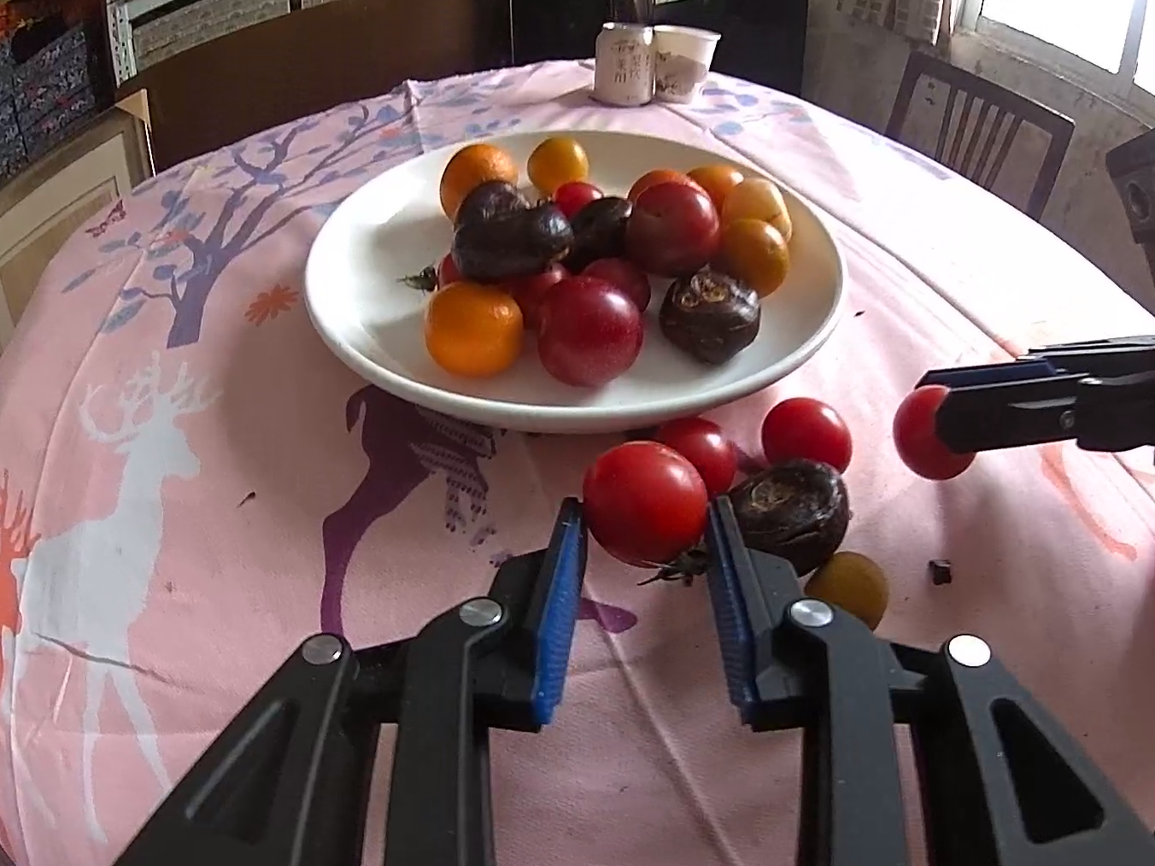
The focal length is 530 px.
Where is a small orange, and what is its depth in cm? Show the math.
Position in the image: (472, 326)
Edge pixels: (466, 376), (481, 285)
Size in the image = sqrt((481 - 466)**2 + (376 - 285)**2) = 92 px
Real size ~ 3.3 cm
Distance from the camera = focal length * real size / size in the image = 530 * 3.3 / 92 = 19.0 cm
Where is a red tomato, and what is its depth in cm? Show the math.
Position in the image: (643, 495)
Edge pixels: (583, 503), (707, 503)
Size in the image = 707 - 583 = 124 px
Real size ~ 2.8 cm
Distance from the camera = focal length * real size / size in the image = 530 * 2.8 / 124 = 12.0 cm
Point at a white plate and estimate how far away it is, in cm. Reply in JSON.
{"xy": [387, 230], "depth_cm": 24.9}
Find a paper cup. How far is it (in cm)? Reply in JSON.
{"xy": [682, 49], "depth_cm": 48.1}
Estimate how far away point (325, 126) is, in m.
0.44
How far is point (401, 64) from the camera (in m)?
0.93
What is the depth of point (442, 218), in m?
0.27
